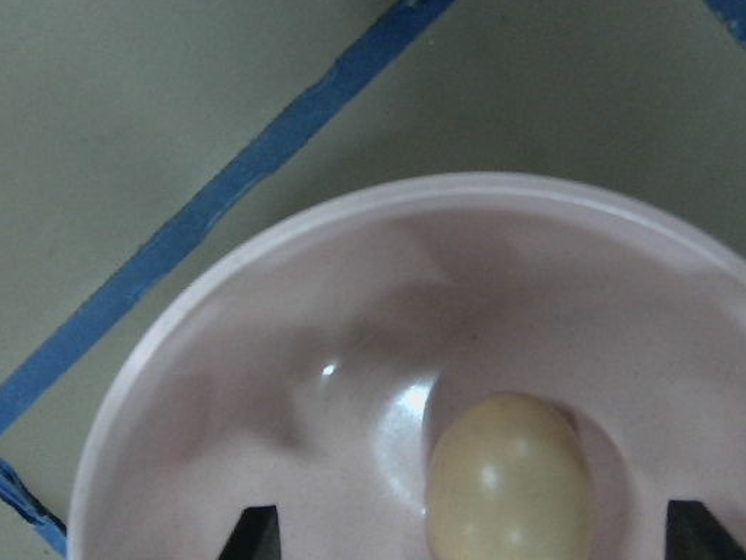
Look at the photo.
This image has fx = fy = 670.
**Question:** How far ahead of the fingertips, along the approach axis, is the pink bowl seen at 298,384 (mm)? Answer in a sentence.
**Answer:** Only counting the approach direction, the pink bowl seen at 298,384 is forward of the fingertip plane by 12 millimeters.

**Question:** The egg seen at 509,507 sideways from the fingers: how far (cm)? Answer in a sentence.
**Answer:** Compared with the fingertips, the egg seen at 509,507 sits off to the side by 1.0 centimeters to the right.

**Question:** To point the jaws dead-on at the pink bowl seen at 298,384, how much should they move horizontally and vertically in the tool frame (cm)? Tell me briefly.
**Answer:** Go 4.2 centimeters to the left and 3.1 centimeters up.

